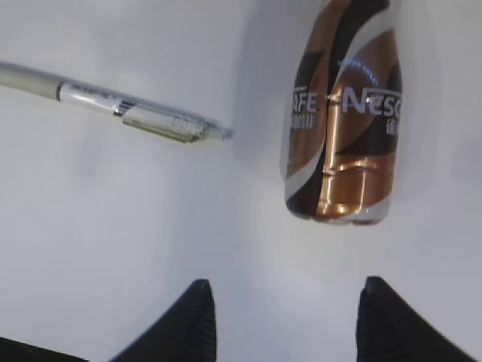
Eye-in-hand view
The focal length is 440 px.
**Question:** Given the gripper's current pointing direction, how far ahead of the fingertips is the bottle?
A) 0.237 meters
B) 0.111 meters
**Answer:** B

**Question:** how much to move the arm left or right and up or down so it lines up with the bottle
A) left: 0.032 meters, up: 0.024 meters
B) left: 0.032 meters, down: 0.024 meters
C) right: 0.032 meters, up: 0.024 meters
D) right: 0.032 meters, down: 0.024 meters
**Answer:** C

